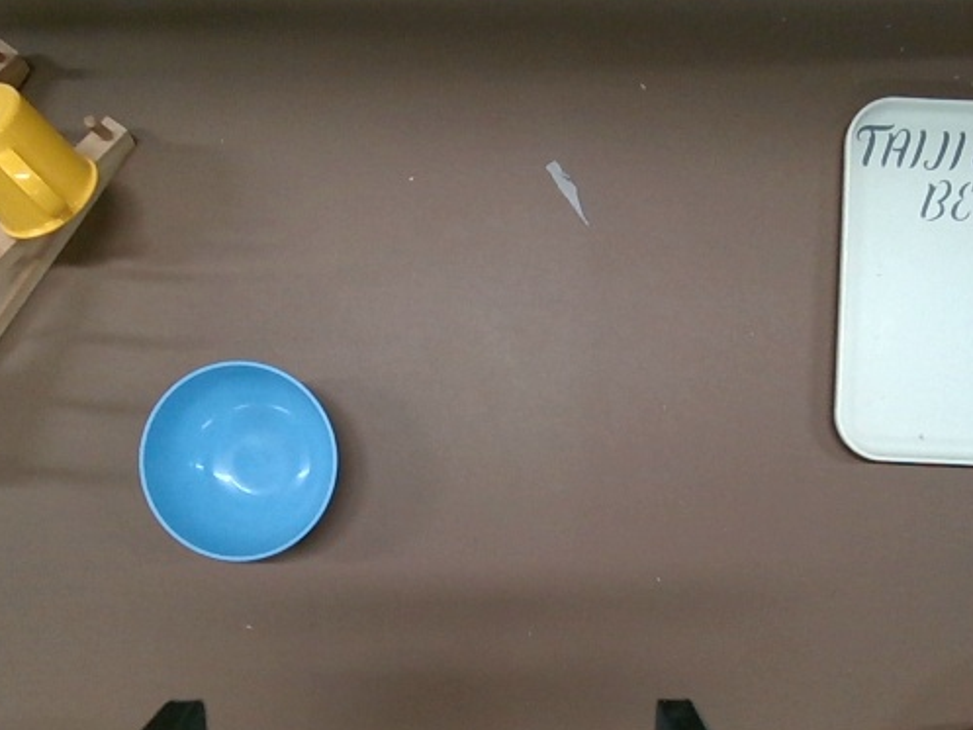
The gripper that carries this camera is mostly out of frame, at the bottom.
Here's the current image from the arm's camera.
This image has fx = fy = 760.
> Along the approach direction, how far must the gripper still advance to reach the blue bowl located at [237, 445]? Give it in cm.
38.6
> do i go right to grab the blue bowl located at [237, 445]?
No.
